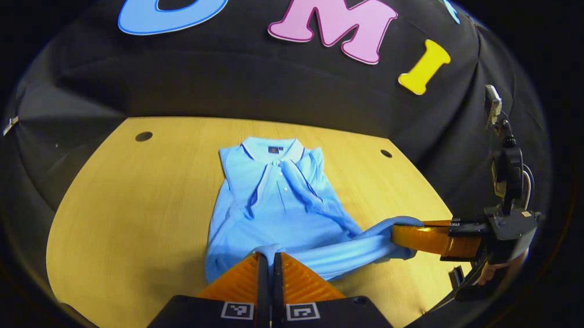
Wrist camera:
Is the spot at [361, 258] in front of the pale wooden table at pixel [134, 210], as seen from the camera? Yep.
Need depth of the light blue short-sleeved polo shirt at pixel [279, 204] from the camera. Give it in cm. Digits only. 32.5
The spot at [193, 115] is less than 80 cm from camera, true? Yep.
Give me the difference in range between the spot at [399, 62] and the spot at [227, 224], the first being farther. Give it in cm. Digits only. 17.3
